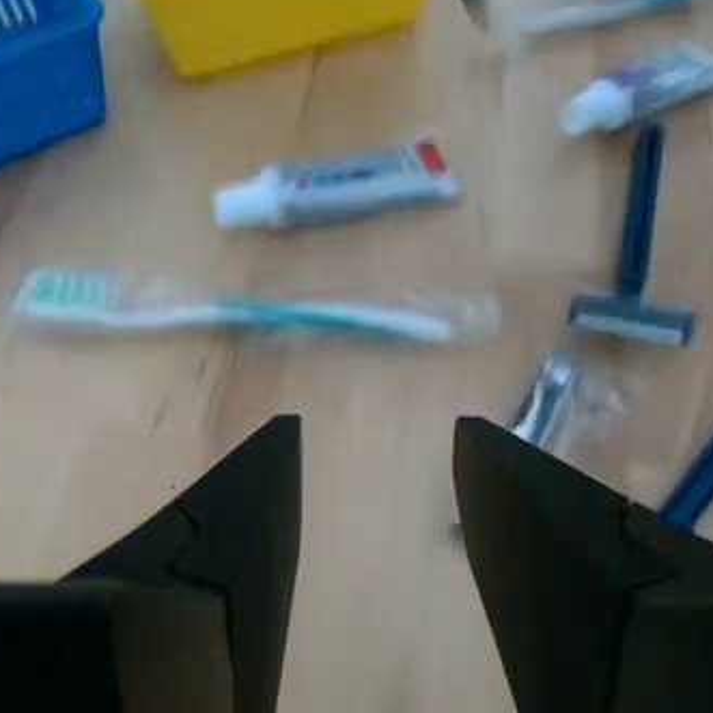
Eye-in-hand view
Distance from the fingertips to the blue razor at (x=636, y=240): 8.1 in.
